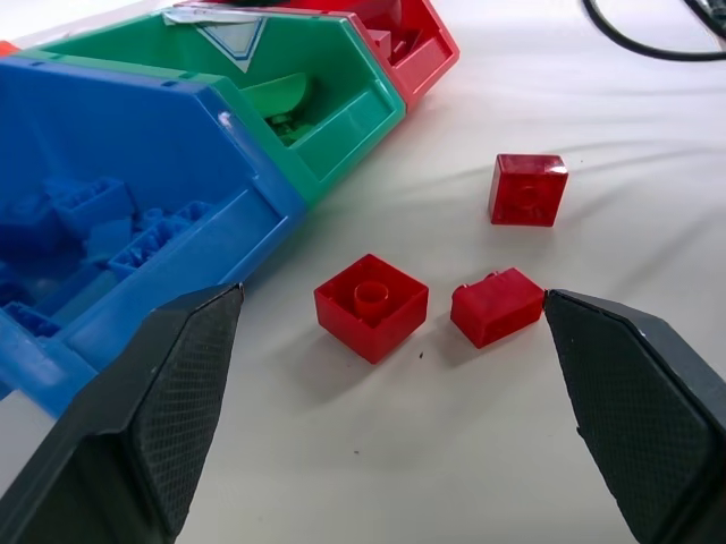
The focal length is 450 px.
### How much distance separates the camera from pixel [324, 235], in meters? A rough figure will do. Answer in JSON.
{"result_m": 0.24}

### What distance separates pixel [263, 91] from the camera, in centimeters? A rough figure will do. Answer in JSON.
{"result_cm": 27}

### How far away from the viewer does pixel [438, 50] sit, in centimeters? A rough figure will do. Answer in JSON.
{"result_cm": 35}

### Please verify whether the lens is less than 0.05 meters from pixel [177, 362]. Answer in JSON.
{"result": false}

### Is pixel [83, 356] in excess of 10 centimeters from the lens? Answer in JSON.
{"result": true}

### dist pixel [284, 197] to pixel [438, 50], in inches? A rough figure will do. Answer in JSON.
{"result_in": 9}

